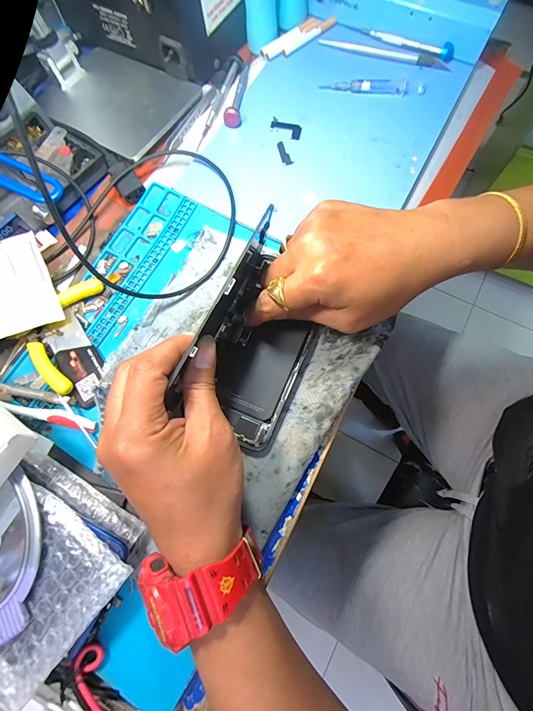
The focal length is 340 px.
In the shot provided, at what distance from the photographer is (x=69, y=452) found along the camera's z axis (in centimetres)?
26.4

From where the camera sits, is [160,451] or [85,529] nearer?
[160,451]

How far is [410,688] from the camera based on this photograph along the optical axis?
0.39m

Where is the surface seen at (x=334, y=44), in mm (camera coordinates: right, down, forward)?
(79, -361, 390)

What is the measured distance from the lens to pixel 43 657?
0.20 m

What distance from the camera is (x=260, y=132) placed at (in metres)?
0.36

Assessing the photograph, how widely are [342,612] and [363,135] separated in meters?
0.55

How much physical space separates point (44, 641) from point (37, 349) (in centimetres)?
20.3

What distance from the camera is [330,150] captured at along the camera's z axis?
0.34 metres

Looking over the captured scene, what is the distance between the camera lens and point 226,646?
0.18 metres

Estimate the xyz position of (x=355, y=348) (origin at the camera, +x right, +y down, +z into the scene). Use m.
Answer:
(0.074, -0.006, 0.279)

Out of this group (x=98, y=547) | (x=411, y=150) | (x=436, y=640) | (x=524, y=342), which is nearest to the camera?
(x=98, y=547)

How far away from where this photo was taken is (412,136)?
34.7 centimetres

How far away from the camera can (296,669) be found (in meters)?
0.20

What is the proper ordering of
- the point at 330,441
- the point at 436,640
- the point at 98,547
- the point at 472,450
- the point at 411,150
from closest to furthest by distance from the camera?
the point at 98,547 → the point at 330,441 → the point at 411,150 → the point at 436,640 → the point at 472,450

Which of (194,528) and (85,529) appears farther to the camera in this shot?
(85,529)

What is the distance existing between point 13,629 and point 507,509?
16.98 inches

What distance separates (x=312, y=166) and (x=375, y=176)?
0.209ft

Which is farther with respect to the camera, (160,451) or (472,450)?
(472,450)

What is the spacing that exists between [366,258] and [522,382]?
15.24 inches

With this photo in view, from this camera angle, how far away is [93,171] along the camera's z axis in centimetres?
34.4

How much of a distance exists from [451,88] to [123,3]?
0.36 meters

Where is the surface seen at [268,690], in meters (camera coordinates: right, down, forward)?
(0.001, 0.184, 0.185)
